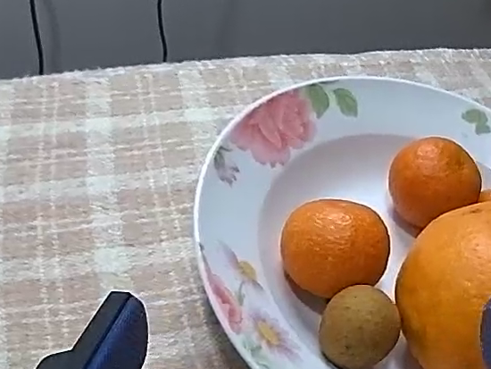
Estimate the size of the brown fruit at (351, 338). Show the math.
Real size ≈ 2.8 cm
Edge pixels: (335, 365), (381, 291)
Apparent size = sqrt((381 - 335)^2 + (365 - 291)^2) = 87 px
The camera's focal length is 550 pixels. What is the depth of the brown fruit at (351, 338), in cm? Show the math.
Distance from the camera = focal length * real size / apparent size = 550 * 2.8 / 87 = 17.7 cm
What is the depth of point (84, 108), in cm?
24.8
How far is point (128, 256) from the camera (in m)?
0.20
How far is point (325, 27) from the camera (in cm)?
54.0
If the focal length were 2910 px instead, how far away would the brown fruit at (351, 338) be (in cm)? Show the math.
Distance from the camera = focal length * real size / apparent size = 2910 * 2.8 / 87 = 93.7 cm
